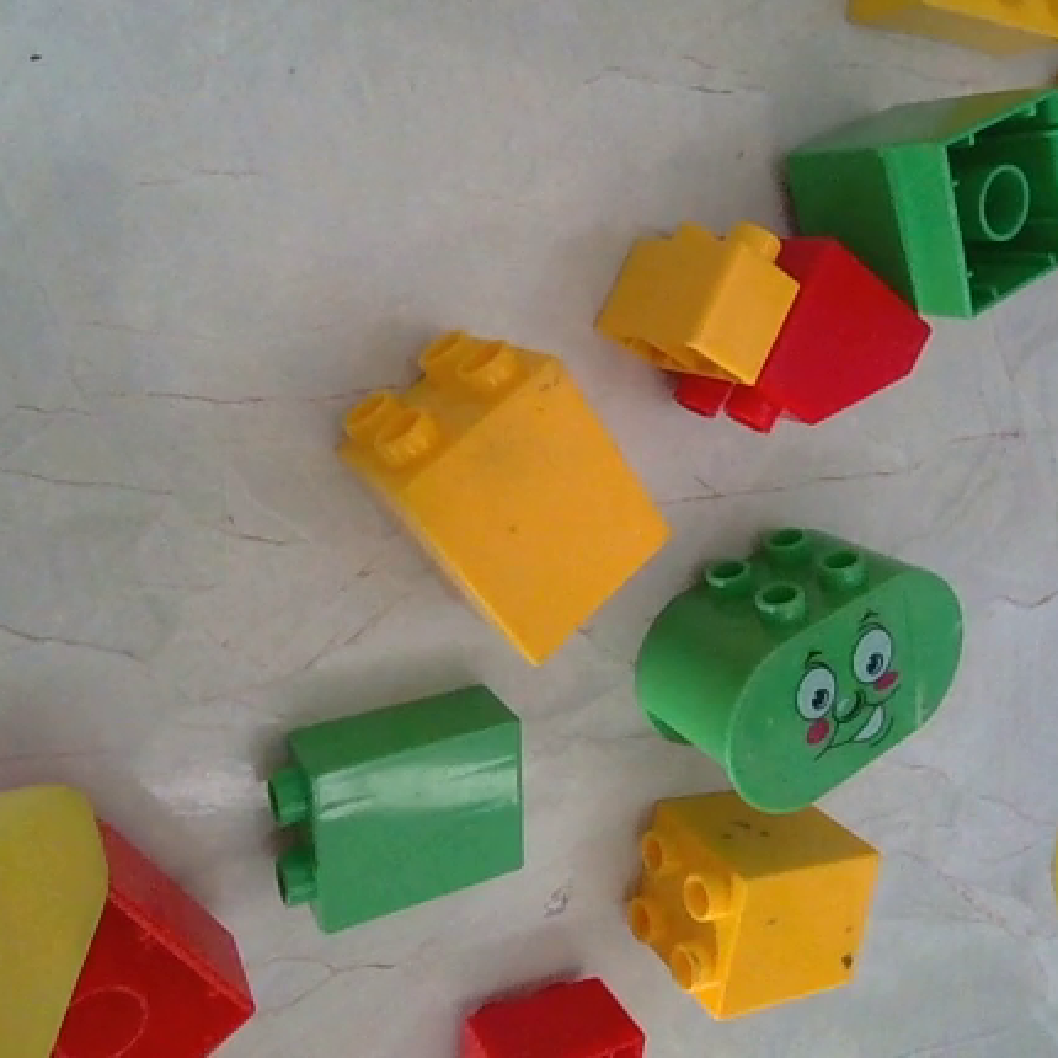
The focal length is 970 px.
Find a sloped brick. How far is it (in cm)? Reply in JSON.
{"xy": [510, 493], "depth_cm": 14.3}
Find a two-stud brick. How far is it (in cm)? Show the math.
Position in the image: (399, 800)
Endpoints: (295, 835), (519, 780)
Size in the image = √((519 − 295)² + (835 − 780)²) = 231 px
Actual size ≈ 4.0 cm
Distance = focal length × actual size / size in the image = 970 × 4.0 / 231 = 16.8 cm
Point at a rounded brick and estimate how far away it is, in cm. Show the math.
Position in the image: (793, 665)
Endpoints: (701, 751), (903, 564)
Size in the image = √((903 − 701)² + (751 − 564)²) = 275 px
Actual size ≈ 5.5 cm
Distance = focal length × actual size / size in the image = 970 × 5.5 / 275 = 19.4 cm
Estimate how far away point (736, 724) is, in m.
0.18
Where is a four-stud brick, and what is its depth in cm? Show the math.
Position in the image: (756, 899)
Endpoints: (635, 887), (864, 932)
Size in the image = √((864 − 635)² + (932 − 887)²) = 233 px
Actual size ≈ 5.0 cm
Distance = focal length × actual size / size in the image = 970 × 5.0 / 233 = 20.8 cm
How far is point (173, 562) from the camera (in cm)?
15.2
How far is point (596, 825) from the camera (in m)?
0.21
